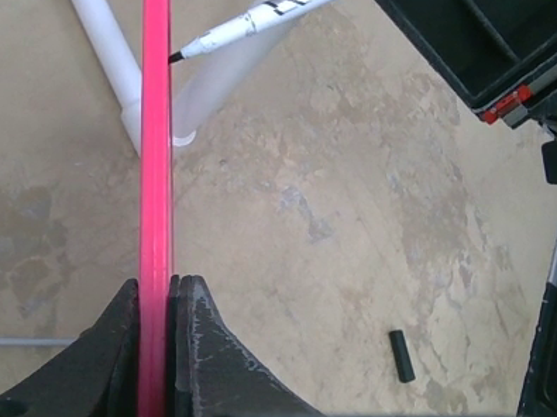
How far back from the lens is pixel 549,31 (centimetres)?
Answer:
approximately 23.9 cm
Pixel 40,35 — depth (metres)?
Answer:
approximately 0.444 m
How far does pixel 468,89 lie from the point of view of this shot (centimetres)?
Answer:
approximately 24.8 cm
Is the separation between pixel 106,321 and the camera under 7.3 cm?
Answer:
no
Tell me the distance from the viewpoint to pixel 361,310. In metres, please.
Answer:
approximately 0.518 m
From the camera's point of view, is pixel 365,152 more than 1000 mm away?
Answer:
no
